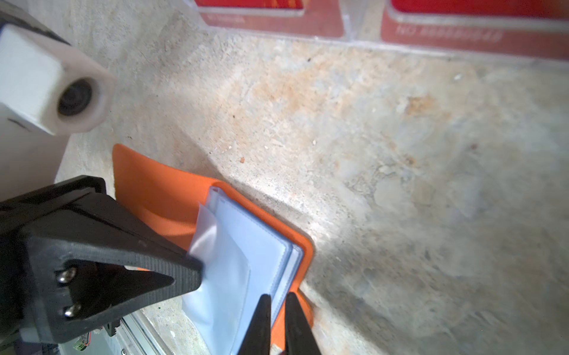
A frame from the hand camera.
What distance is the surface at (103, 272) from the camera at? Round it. 5 inches
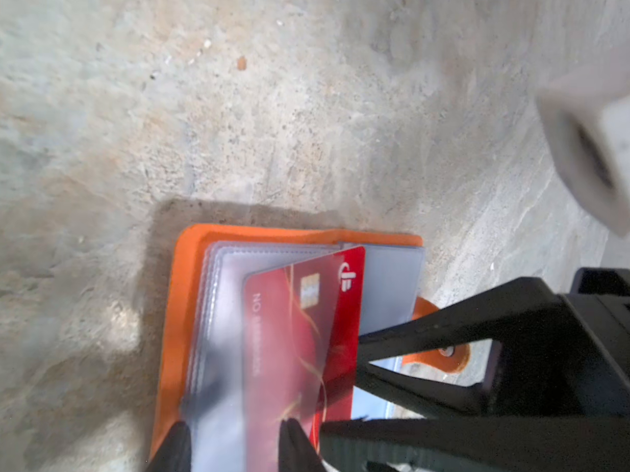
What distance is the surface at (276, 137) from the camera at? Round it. 5 inches
